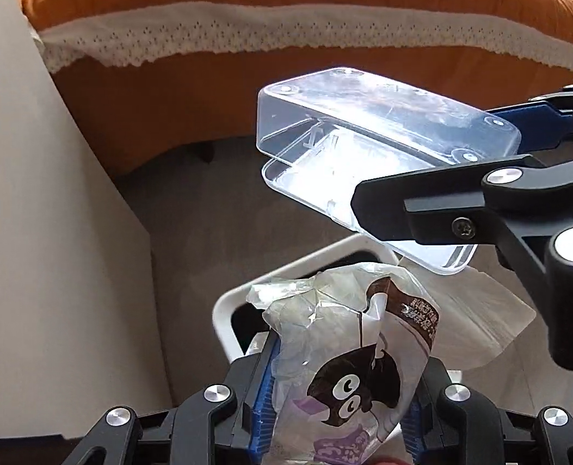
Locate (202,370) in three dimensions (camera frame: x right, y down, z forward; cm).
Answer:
(-16.1, 25.0, 57.0)

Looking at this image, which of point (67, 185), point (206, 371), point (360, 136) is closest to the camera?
point (360, 136)

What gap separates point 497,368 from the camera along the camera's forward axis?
0.557m

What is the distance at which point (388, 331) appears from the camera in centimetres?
7.7

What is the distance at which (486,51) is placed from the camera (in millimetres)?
488

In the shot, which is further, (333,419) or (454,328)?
(454,328)

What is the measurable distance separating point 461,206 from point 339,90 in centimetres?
6.8

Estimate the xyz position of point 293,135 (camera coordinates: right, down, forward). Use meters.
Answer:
(0.002, -0.034, 0.113)

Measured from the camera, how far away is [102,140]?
52.2 centimetres

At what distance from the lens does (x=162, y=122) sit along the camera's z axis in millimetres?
540

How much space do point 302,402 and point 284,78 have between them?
0.531m

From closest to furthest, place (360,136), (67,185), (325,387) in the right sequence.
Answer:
(325,387) → (360,136) → (67,185)

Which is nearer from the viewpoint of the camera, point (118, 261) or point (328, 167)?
point (328, 167)

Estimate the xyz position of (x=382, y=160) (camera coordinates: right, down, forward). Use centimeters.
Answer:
(2.8, -2.1, 9.4)

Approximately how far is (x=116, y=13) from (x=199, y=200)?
45.6 centimetres

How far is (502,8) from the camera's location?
15.68 inches

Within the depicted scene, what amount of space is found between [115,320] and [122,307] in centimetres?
3.4

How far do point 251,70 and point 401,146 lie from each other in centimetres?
46.9

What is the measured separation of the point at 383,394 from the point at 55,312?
27.9cm

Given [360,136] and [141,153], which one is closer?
[360,136]

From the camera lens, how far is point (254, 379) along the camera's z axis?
0.263 feet

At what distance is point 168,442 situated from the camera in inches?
2.47

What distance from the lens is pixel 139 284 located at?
0.481m
